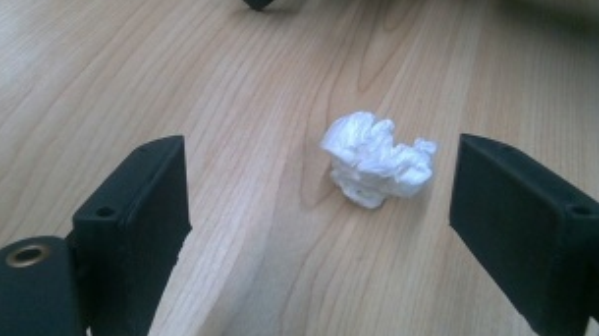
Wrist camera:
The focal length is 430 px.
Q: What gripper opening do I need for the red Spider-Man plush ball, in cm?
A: I don't see the red Spider-Man plush ball anywhere in the frame.
